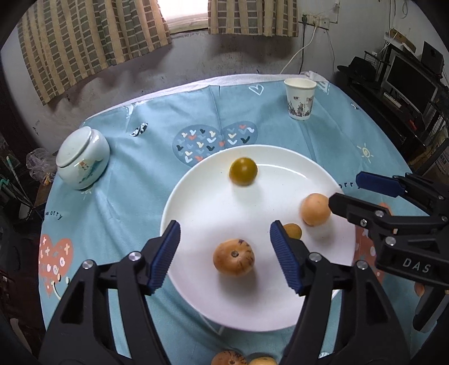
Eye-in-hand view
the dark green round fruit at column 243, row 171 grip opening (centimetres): 4
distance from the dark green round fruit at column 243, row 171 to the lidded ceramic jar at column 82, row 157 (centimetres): 29
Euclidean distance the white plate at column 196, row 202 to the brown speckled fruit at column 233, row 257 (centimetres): 10
